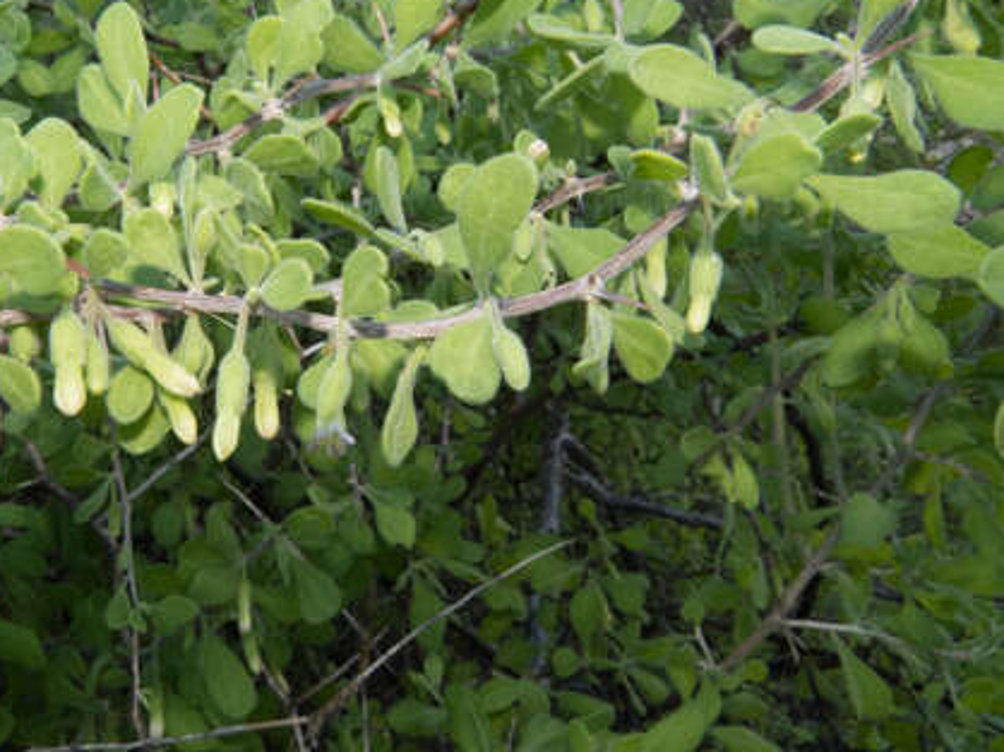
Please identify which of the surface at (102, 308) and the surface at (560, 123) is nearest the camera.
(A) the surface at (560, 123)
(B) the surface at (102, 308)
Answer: (B) the surface at (102, 308)
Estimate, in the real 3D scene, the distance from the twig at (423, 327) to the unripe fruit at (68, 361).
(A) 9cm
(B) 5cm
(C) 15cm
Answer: (B) 5cm
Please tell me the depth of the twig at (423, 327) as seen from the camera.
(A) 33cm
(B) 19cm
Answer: (B) 19cm
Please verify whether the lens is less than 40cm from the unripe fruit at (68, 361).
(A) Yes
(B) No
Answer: (A) Yes
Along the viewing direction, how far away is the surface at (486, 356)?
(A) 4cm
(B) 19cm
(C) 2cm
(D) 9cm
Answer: (B) 19cm
